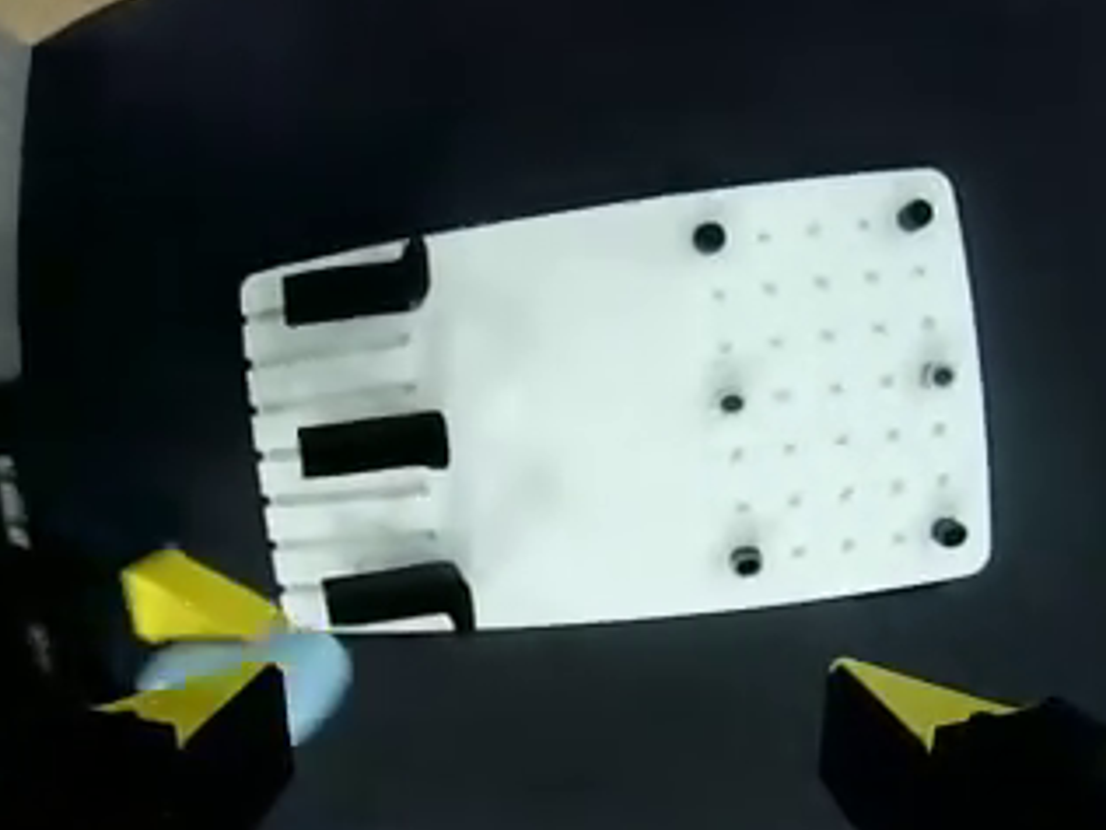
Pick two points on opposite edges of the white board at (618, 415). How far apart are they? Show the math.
Physical size ≈ 15.6 cm
Endpoints: (593, 213), (644, 616)
Size in pixels = √((644 - 593)² + (616 - 213)²) = 406 px
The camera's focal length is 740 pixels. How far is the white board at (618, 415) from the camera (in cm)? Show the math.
Depth = focal length · physical size / size in pixels = 740 · 15.6 / 406 = 28.4 cm
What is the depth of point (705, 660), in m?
0.283
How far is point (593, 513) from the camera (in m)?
0.281
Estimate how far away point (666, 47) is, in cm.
27.2
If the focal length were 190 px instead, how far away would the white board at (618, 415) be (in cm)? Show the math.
Depth = focal length · physical size / size in pixels = 190 · 15.6 / 406 = 7.3 cm
